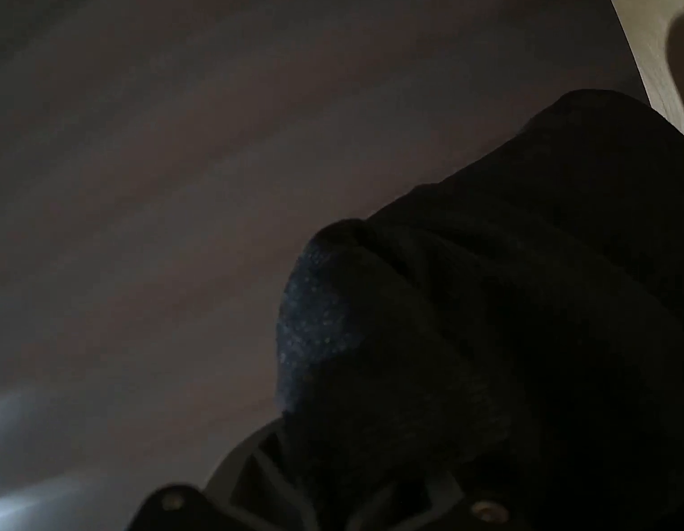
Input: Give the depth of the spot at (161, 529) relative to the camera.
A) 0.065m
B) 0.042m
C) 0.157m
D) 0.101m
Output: A
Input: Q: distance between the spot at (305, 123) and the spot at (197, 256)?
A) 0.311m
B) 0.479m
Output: A
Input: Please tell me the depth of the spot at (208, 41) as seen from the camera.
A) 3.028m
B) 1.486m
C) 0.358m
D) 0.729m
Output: D
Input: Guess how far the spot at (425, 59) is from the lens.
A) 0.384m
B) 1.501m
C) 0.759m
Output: C
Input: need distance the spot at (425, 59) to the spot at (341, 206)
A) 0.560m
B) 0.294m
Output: B
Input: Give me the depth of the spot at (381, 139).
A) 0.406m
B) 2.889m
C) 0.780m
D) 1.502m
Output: C
